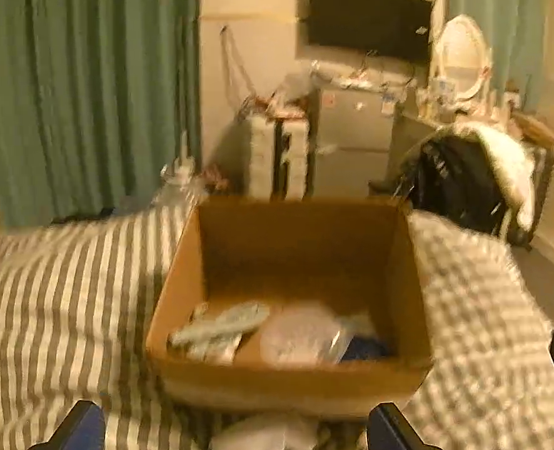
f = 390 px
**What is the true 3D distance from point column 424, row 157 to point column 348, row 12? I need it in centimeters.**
112.9 cm

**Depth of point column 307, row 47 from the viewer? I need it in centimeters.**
196.4 cm

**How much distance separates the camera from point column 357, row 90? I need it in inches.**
69.7 in

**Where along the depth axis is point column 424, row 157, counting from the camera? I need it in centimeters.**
124.1 cm

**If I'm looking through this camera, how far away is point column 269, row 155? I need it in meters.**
1.760 m

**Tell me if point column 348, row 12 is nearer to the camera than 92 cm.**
Nope

